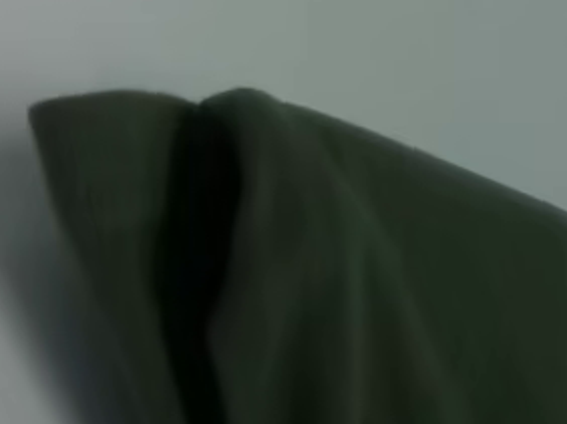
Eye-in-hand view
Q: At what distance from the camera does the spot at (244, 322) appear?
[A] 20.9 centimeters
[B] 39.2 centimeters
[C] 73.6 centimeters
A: [A] 20.9 centimeters
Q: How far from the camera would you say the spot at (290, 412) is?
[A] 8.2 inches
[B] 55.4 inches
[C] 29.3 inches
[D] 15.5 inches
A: [A] 8.2 inches
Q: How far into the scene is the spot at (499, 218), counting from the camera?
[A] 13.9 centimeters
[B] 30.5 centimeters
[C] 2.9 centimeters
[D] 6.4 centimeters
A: [B] 30.5 centimeters
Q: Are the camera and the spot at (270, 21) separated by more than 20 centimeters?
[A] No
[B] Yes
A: [B] Yes
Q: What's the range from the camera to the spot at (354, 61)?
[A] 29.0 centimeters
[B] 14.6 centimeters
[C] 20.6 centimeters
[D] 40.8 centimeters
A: [A] 29.0 centimeters
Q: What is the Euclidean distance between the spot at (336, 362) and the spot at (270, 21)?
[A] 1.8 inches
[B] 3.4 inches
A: [B] 3.4 inches
